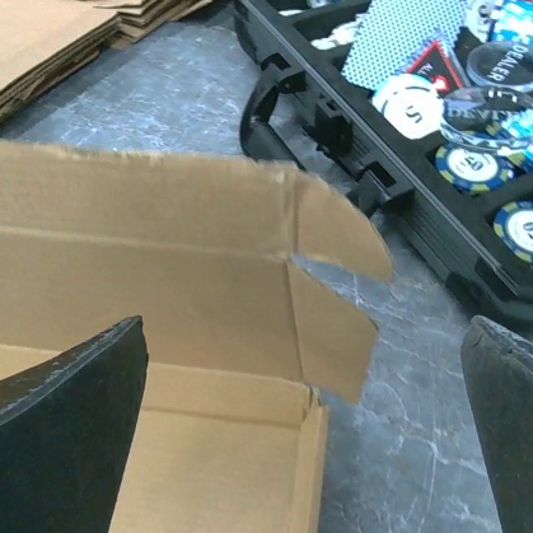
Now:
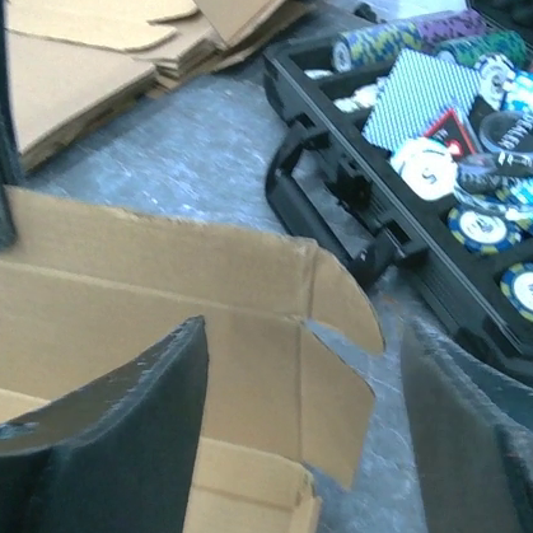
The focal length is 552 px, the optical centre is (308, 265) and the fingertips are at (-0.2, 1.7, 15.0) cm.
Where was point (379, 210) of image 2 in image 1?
[361, 152]
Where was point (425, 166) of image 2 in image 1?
[409, 103]
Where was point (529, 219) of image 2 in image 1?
[522, 154]
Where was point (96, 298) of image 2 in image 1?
[52, 252]
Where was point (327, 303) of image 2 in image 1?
[317, 233]
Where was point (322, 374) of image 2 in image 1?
[317, 308]
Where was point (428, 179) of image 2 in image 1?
[412, 118]
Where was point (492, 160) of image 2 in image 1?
[481, 94]
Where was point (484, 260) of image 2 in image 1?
[474, 199]
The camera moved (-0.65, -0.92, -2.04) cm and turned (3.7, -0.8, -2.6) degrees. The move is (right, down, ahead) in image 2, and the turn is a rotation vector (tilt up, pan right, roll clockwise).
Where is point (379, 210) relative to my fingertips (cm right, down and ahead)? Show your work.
In image 1: (361, 152)
Lens distortion: small
Without the rotation = (361, 152) rotated by (-3.7, 0.8, 2.6) degrees = (372, 191)
Parallax in y = 191 - 210 = -19 px
Pixels from centre = 191 - 265 = -74 px
Depth = (focal length * move down - pixels from centre * move ahead) / parallax = (552 * (-0.92) - (-74) * (-2.04)) / (-19) = (-507.84 - 150.96) / (-19) = -658.8 / (-19) = 34.7 cm
Right of the camera = (x - centre x) * depth / focal length = (379 - 308) * 34.7 / 552 = 4.5 cm
Down from the camera = (y - centre y) * depth / focal length = (210 - 265) * 34.7 / 552 = -3.5 cm
From the fingertips = (right, down, depth) - fingertips = (4.5, -3.5, 34.7) - (-0.2, 1.7, 15.0) = (4.7, -5.2, 19.7) cm
Between the fingers? no
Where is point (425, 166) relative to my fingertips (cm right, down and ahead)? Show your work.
In image 1: (409, 103)
Lens distortion: small
Without the rotation = (409, 103) rotated by (-3.7, 0.8, 2.6) degrees = (422, 145)
Parallax in y = 145 - 166 = -21 px
Pixels from centre = 145 - 265 = -120 px
Depth = (focal length * move down - pixels from centre * move ahead) / parallax = (552 * (-0.92) - (-120) * (-2.04)) / (-21) = (-507.84 - 244.8) / (-21) = -752.64 / (-21) = 35.8 cm
Right of the camera = (x - centre x) * depth / focal length = (425 - 308) * 35.8 / 552 = 7.6 cm
Down from the camera = (y - centre y) * depth / focal length = (166 - 265) * 35.8 / 552 = -6.4 cm
From the fingertips = (right, down, depth) - fingertips = (7.6, -6.4, 35.8) - (-0.2, 1.7, 15.0) = (7.8, -8.1, 20.8) cm
Between the fingers? no
